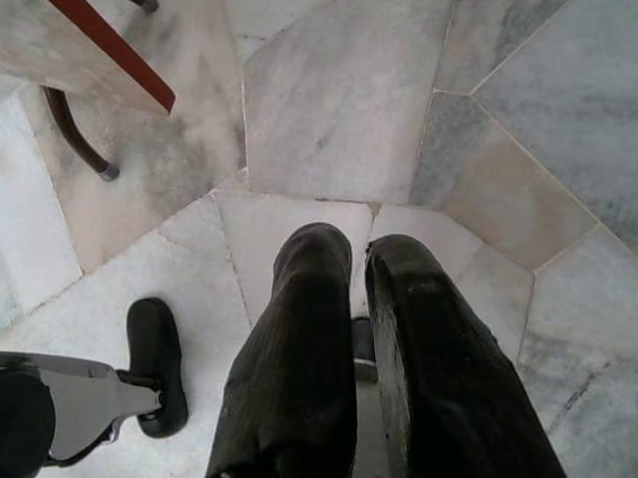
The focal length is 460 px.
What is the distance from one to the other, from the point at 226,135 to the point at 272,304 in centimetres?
64.3

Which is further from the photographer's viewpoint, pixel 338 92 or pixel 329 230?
pixel 338 92

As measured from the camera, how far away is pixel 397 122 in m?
0.656

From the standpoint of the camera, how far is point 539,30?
64.5 cm

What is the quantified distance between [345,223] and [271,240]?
4.28 inches

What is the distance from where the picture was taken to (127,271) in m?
0.683

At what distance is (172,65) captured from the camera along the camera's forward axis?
27.42 inches

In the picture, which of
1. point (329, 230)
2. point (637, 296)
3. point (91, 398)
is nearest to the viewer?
point (329, 230)

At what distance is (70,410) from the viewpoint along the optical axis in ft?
1.296

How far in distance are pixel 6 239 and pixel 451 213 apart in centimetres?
67.1

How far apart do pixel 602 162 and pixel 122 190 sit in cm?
69.7

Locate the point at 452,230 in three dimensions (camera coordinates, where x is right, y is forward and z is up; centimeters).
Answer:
(18.8, 63.9, 1.2)

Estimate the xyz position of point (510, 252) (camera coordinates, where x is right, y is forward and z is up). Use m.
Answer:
(0.266, 0.630, -0.018)

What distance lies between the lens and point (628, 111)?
2.055ft

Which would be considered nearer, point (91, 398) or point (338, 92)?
point (91, 398)

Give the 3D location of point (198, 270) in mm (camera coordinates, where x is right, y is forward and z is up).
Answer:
(-175, 670, -45)

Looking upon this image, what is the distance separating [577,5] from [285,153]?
48.0cm

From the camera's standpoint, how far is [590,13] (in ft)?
2.099

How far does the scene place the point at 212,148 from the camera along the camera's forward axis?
68.1 cm

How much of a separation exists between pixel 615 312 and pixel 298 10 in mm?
628

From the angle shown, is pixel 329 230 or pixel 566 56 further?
pixel 566 56

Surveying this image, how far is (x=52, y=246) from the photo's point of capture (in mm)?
701

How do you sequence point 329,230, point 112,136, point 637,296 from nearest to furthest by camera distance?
point 329,230
point 637,296
point 112,136
